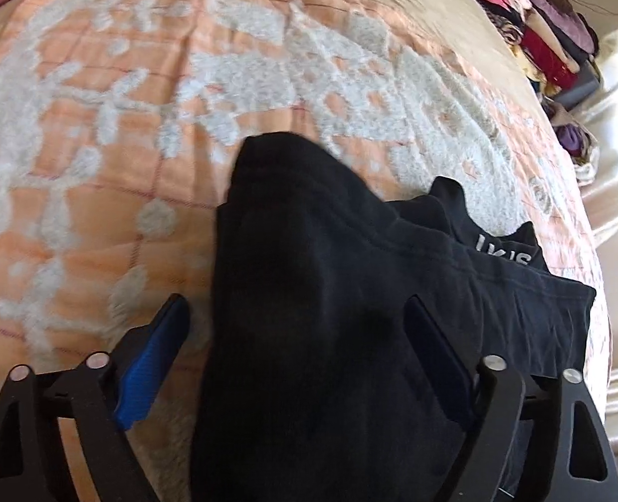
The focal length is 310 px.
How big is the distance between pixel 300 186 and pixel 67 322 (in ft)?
0.34

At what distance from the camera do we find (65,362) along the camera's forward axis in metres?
0.09

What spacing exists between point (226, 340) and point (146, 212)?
0.230 ft

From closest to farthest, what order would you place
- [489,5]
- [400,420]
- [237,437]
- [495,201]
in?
[237,437] < [400,420] < [495,201] < [489,5]

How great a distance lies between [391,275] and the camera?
0.412ft

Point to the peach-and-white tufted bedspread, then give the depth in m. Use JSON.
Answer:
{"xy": [61, 161], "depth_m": 0.103}

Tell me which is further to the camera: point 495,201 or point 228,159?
point 495,201

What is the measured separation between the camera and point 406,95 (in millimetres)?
233

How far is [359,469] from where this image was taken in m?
0.09

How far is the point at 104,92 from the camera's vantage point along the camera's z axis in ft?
0.39

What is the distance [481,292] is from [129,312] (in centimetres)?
18.1

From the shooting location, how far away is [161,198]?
4.82 inches

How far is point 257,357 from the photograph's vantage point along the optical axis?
8.3cm

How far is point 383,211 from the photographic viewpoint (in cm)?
12.7

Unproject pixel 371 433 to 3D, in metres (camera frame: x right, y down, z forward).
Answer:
(0.023, 0.068, 0.097)

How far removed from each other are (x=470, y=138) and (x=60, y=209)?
330mm

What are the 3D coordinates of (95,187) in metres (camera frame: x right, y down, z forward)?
(-0.093, -0.026, 0.109)

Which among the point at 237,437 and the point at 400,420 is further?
the point at 400,420
